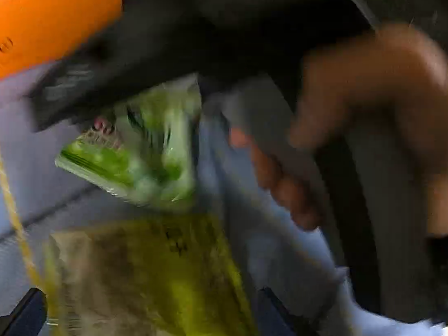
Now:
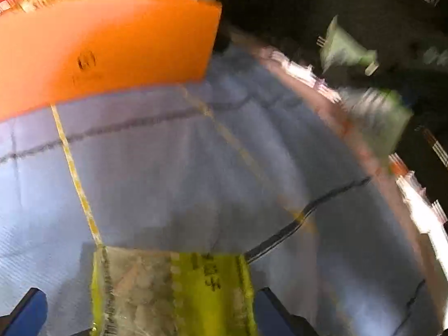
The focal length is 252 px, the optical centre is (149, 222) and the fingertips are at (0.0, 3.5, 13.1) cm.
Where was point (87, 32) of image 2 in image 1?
[3, 22]
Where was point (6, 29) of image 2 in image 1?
out of view
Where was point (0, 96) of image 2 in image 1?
out of view
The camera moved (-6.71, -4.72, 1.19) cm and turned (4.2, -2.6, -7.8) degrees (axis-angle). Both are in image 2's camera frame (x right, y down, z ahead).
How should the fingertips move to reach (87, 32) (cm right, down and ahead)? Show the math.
Match in image 1: (3, 22)
Lens distortion: too large to triangulate
Depth by eye ≈ 19.8 cm
Right of the camera ≈ -6.4 cm
Down from the camera ≈ -19.6 cm
From the fingertips = (right, down, depth) - fingertips = (-6.4, -19.6, 19.8) - (0.0, 3.5, 13.1) = (-6.4, -23.1, 6.7) cm
Would closing now pinch that exact spot? no
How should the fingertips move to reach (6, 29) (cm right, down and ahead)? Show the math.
Match in image 1: out of view, so can't triangulate
Depth by eye ≈ 15.9 cm
Right of the camera ≈ -13.9 cm
Down from the camera ≈ -18.8 cm
From the fingertips = (right, down, depth) - fingertips = (-13.9, -18.8, 15.9) - (0.0, 3.5, 13.1) = (-13.9, -22.3, 2.8) cm
Would closing now pinch that exact spot? no
